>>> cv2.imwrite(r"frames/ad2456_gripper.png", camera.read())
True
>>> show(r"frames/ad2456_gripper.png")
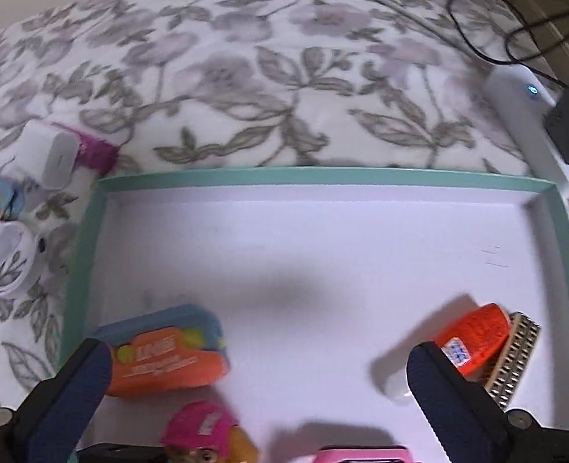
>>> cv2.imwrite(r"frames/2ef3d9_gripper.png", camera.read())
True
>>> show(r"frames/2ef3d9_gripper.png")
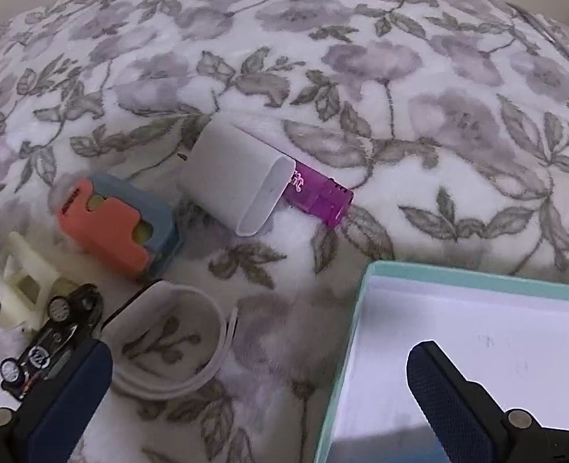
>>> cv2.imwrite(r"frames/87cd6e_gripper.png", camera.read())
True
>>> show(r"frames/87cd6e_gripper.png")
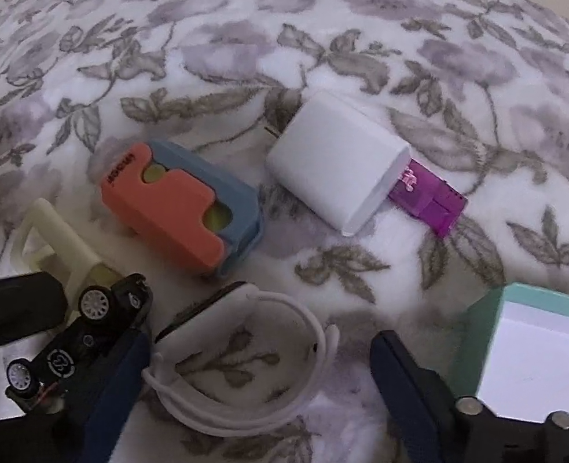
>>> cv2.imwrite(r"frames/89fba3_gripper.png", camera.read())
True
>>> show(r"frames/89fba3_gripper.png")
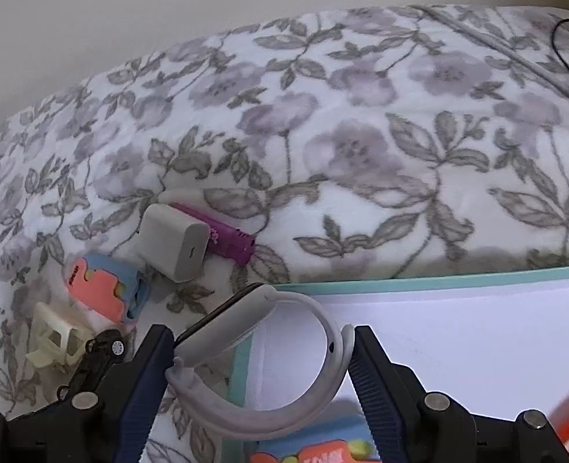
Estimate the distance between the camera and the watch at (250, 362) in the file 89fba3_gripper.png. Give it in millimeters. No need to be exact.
Close to 196 mm.
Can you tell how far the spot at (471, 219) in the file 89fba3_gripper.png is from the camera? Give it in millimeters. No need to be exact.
I'd say 210 mm.
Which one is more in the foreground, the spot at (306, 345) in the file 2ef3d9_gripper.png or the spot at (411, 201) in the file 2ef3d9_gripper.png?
The spot at (306, 345) in the file 2ef3d9_gripper.png is in front.
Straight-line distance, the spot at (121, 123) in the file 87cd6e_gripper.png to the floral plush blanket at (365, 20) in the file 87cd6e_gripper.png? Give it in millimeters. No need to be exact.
That's roughly 171 mm.
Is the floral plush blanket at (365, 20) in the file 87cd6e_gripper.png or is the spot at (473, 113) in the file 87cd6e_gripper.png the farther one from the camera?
The farther one is the floral plush blanket at (365, 20) in the file 87cd6e_gripper.png.
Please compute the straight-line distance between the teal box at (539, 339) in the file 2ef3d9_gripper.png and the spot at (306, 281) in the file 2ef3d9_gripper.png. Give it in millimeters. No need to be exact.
Estimated: 126 mm.
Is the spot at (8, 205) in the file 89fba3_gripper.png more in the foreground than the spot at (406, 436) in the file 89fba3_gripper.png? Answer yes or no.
No
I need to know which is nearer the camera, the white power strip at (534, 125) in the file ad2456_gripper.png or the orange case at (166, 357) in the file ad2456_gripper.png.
It's the orange case.
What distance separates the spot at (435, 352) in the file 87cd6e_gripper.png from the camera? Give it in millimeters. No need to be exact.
Maybe 122 mm.
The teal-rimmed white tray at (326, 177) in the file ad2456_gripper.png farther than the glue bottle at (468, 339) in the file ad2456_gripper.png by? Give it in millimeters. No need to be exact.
Close to 36 mm.
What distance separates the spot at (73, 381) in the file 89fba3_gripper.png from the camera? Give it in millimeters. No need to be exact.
That's 196 mm.
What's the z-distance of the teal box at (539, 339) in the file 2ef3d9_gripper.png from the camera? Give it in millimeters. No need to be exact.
Roughly 140 mm.
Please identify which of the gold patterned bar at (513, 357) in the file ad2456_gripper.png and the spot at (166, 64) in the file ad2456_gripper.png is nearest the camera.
The gold patterned bar at (513, 357) in the file ad2456_gripper.png is nearer.
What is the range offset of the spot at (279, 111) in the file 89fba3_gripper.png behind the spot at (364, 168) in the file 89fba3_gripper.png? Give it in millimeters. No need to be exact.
Around 44 mm deeper.
